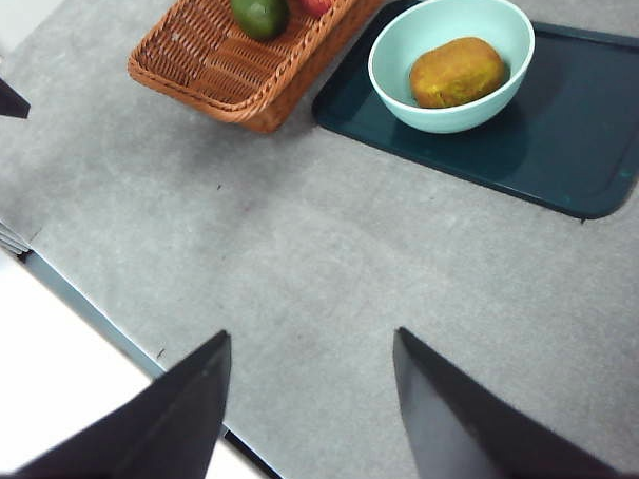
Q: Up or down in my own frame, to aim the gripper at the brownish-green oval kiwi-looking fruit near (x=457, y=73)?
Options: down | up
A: up
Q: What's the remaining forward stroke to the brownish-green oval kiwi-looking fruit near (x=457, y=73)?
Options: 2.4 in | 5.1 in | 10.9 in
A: 10.9 in
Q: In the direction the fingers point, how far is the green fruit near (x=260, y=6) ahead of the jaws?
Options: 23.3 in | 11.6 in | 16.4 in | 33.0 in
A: 16.4 in
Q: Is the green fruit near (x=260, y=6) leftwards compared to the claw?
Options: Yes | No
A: Yes
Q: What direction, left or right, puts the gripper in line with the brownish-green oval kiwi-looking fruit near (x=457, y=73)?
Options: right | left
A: right
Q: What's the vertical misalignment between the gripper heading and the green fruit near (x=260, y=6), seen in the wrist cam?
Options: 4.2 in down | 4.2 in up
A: 4.2 in up
